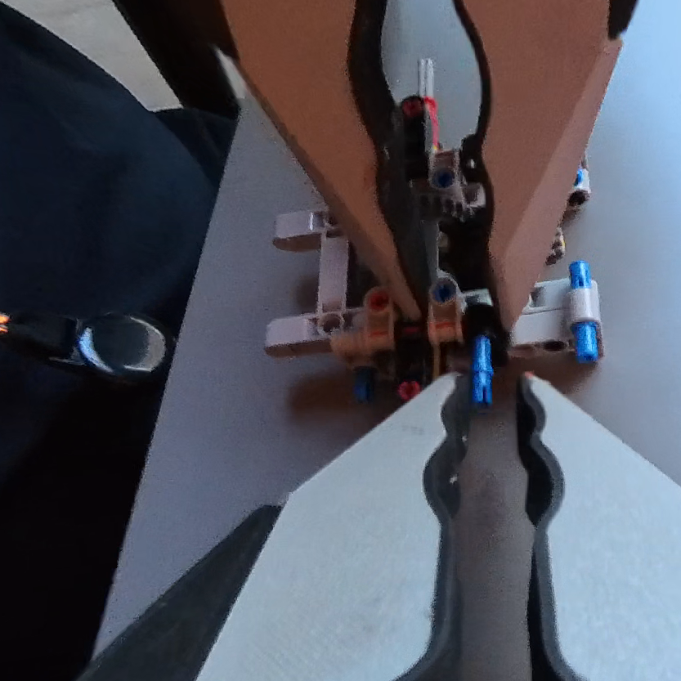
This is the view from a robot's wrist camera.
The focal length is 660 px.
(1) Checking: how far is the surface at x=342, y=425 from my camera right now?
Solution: The camera is 0.183 metres from the surface at x=342, y=425.
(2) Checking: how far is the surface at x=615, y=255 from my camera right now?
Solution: The camera is 0.169 metres from the surface at x=615, y=255.
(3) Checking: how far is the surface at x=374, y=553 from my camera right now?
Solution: The camera is 0.085 metres from the surface at x=374, y=553.
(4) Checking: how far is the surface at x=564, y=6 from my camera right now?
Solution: The camera is 0.108 metres from the surface at x=564, y=6.
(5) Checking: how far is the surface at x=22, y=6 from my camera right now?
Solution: The camera is 1.850 metres from the surface at x=22, y=6.
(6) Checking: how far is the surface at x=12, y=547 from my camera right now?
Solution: The camera is 0.261 metres from the surface at x=12, y=547.
